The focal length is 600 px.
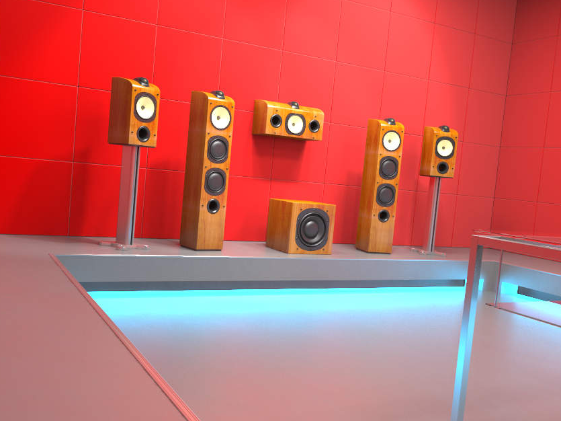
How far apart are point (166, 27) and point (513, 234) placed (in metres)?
3.23

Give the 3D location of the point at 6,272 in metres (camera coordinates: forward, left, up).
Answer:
(2.65, 1.23, -0.28)

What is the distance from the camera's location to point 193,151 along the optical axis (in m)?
3.92

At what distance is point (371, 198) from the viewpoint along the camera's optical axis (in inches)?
181

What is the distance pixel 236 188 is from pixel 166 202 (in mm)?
562

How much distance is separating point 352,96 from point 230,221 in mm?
1491

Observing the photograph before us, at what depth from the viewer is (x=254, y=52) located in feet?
14.9

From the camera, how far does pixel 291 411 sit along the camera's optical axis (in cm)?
201

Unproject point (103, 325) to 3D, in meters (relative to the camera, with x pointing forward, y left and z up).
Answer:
(1.95, 0.58, -0.38)

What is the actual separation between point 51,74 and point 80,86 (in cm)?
19

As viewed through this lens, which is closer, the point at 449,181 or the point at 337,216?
the point at 337,216

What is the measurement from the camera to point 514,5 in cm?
579

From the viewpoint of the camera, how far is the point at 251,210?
4.65 metres

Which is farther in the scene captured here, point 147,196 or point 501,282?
point 501,282

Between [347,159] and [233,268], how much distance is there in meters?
1.74

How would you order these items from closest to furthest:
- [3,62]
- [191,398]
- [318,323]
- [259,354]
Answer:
[191,398] < [259,354] < [318,323] < [3,62]

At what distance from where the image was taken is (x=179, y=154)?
4.32 m

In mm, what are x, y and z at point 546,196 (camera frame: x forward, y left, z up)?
(5389, -2395, 123)

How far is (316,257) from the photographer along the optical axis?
13.4ft

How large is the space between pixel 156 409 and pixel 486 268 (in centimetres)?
400

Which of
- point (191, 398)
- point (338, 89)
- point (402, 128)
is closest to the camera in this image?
point (191, 398)

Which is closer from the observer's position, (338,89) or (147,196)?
(147,196)

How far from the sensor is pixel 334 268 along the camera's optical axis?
4.12 m
